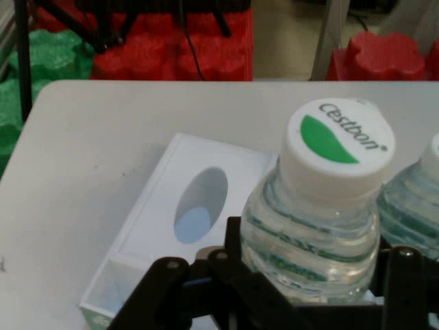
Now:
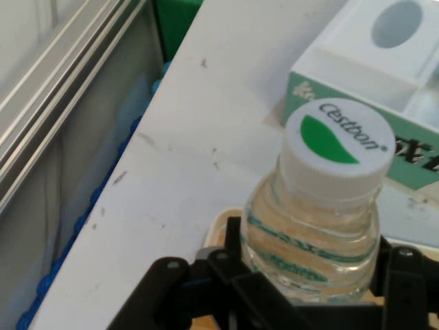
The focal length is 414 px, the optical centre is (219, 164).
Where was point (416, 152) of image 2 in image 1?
out of view
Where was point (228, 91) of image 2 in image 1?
[31, 303]
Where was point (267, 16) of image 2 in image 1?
[79, 183]
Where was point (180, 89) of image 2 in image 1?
out of view
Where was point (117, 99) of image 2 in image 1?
out of view
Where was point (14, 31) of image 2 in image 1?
out of view
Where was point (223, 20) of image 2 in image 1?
[26, 198]
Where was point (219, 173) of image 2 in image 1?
out of view
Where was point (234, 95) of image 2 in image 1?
[39, 308]
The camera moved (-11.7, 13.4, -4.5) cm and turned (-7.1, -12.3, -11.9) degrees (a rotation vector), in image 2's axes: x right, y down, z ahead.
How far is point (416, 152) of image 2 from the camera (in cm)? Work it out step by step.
In image 1: out of view, so can't triangulate
Depth ≈ 36.0 cm
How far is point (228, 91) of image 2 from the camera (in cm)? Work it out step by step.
In image 1: (31, 303)
Lens distortion: small
With the camera's turn undone = (31, 303) rotated by (7.1, 12.3, 11.9) degrees = (116, 212)
Disparity in y = 212 - 91 = 121 px
Pixels from centre = 212 - 164 = 48 px
Depth = (focal length × move down - pixels from centre × move ahead) / disparity = (414 × 13.4 - 48 × (-4.5)) / 121 = (5547.6 - (-216)) / 121 = 5763.6 / 121 = 47.6 cm
